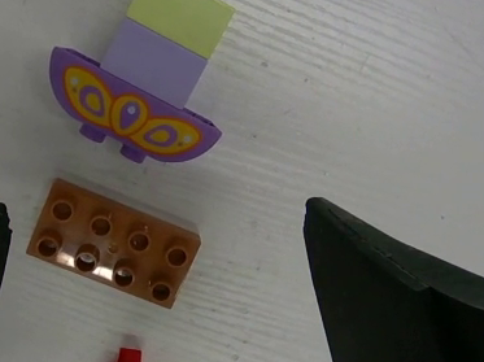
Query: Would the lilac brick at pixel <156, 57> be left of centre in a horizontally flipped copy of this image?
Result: No.
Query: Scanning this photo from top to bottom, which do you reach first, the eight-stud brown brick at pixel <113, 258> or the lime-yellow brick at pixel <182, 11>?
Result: The lime-yellow brick.
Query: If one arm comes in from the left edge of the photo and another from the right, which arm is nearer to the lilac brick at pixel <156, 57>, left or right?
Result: Left.
